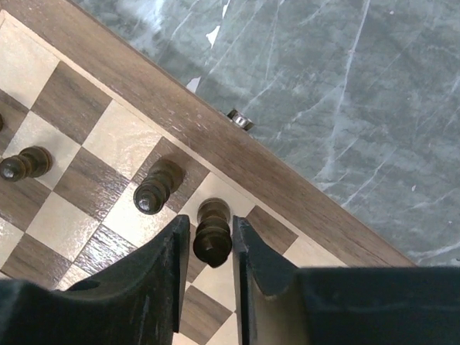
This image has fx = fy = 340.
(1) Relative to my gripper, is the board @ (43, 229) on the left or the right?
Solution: Left
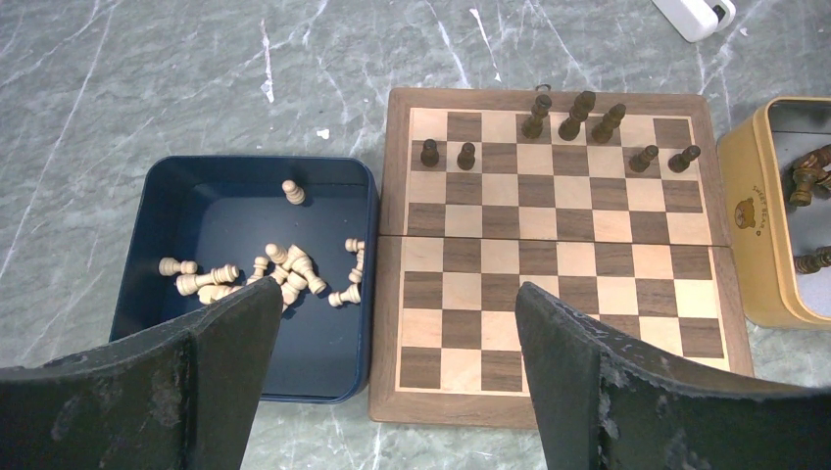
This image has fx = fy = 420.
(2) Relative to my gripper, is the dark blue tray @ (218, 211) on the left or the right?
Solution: Left
